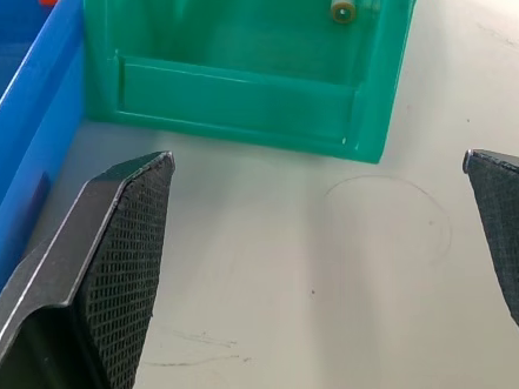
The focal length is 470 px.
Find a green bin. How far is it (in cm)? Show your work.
Position in the image: (235, 100)
Edges: (85, 11), (413, 11)
Span in the image = 413 − 85 = 328 px
Physical span ≈ 12.8 cm
Depth = focal length × physical span ÷ span in the image = 470 × 12.8 ÷ 328 = 18.3 cm
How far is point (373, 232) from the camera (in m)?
0.183
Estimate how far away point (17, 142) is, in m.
0.153
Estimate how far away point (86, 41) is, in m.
0.191
